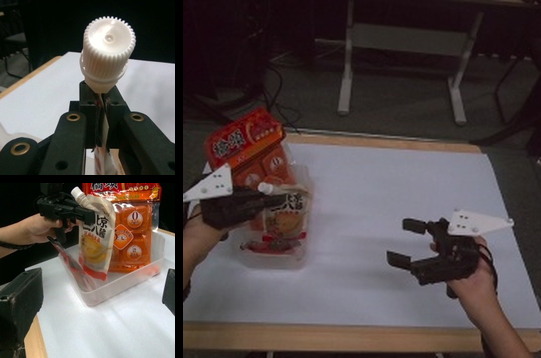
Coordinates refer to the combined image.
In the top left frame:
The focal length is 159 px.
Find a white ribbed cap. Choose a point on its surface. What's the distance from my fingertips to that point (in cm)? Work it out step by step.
Where the fingertips would meet: at (94, 98), depth ≈ 11.4 cm
White ribbed cap: at (109, 47), depth ≈ 7.1 cm
Forward = object depth - fingertip depth = 7.1 - 11.4 = -4.3 cm
Right of the fingertips ≈ 0.3 cm
Down from the fingertips ≈ -2.5 cm
Total distance = √(forward² + right² + down²) = √((-4.3)² + 0.3² + (-2.5)²) = 5.0 cm
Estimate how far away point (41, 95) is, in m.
0.435
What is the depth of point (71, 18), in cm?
133.1
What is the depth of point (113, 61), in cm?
7.2
